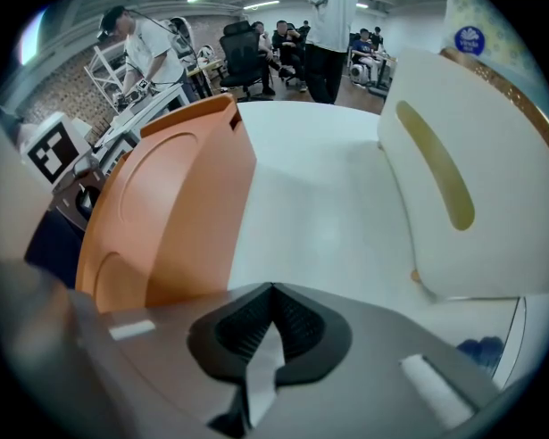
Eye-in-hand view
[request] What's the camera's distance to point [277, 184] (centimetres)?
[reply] 14.2 centimetres
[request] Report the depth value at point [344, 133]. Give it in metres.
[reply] 0.164 metres
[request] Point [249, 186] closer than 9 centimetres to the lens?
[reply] no
